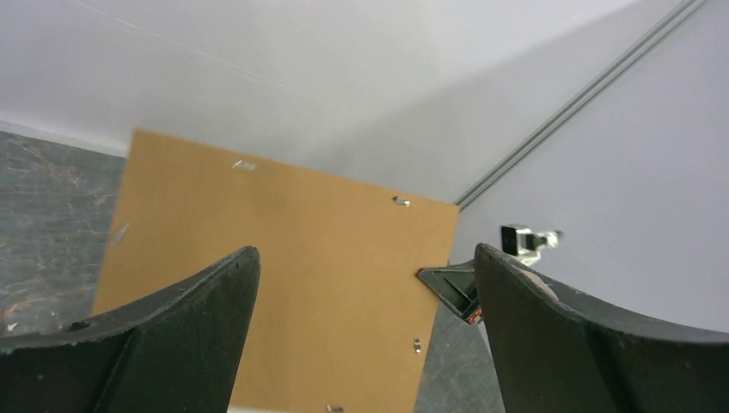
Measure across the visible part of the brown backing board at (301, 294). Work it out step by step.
True size ≈ 39.5 cm
Edges: (107, 248), (431, 325)
Size in the image = sqrt((431 - 107)^2 + (325 - 248)^2) = 333 px
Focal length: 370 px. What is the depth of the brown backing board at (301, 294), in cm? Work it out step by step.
Depth = focal length * true size / size in the image = 370 * 39.5 / 333 = 43.9 cm
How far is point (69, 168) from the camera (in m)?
0.598
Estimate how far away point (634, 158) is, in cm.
81.4
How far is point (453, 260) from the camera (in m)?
1.133
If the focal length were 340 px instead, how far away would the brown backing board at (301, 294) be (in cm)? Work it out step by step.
Depth = focal length * true size / size in the image = 340 * 39.5 / 333 = 40.3 cm
